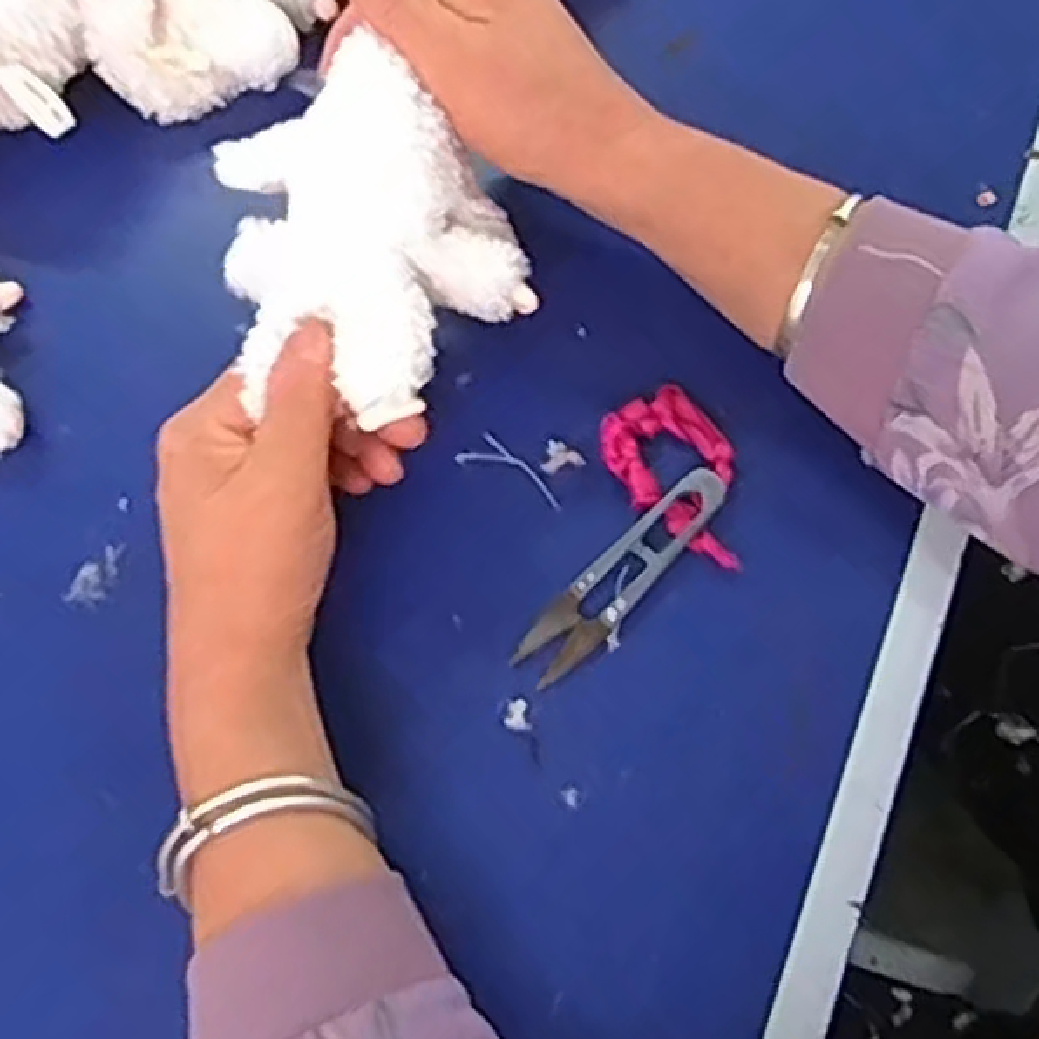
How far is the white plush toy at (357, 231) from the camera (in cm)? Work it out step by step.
Endpoints: (245, 407), (494, 201)
Physical span ≈ 11.4 cm
Apparent span = sqrt((494 - 245)^2 + (407 - 201)^2) = 323 px
Focal length ≈ 1120 px
Depth = focal length * physical span / apparent span = 1120 * 11.4 / 323 = 39.5 cm
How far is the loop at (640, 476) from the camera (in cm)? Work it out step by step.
Endpoints: (625, 404), (739, 569)
Physical span ≈ 7.8 cm
Apparent span = sqrt((739 - 625)^2 + (569 - 404)^2) = 201 px
Depth = focal length * physical span / apparent span = 1120 * 7.8 / 201 = 43.5 cm
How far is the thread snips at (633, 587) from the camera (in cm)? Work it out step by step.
Endpoints: (727, 486), (536, 686)
Physical span ≈ 10.6 cm
Apparent span = sqrt((727 - 536)^2 + (686 - 486)^2) = 277 px
Depth = focal length * physical span / apparent span = 1120 * 10.6 / 277 = 42.9 cm
